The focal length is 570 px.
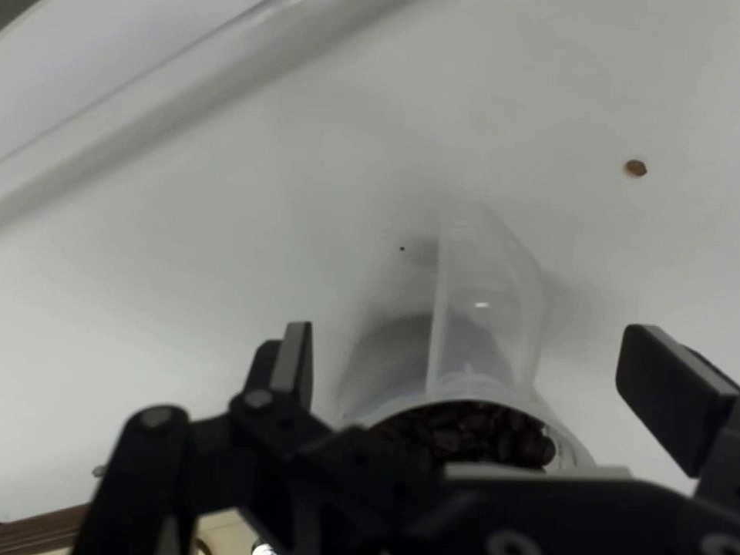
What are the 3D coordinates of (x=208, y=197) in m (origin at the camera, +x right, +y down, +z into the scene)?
(-0.063, -0.031, 0.218)

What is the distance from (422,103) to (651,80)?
3.12 inches

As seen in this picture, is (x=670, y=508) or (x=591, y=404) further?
(x=591, y=404)

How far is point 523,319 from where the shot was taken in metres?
0.22

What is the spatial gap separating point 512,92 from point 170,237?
0.462ft

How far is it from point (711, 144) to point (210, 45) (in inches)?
7.10

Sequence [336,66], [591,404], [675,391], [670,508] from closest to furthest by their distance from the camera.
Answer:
[670,508]
[675,391]
[336,66]
[591,404]

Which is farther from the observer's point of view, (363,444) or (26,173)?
(26,173)

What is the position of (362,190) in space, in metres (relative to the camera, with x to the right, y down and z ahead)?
(-0.003, -0.033, 0.215)

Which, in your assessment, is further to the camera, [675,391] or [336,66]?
[336,66]

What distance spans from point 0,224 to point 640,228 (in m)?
0.25

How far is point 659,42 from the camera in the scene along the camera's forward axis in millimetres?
195

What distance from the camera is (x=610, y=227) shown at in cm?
21.7

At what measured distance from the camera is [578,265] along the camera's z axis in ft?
0.73

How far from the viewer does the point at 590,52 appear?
0.644ft

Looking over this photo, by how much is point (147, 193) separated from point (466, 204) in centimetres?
12.3

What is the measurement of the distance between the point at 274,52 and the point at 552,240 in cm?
12.4

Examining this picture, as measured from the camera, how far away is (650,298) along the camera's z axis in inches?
8.89

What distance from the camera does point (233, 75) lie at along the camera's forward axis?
0.658 ft

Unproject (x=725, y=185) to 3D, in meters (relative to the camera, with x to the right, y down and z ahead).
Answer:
(0.130, -0.034, 0.210)

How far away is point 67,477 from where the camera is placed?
0.26 m

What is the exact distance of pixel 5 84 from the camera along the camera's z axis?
0.24 m

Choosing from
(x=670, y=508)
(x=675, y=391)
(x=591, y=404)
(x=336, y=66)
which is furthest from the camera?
(x=591, y=404)
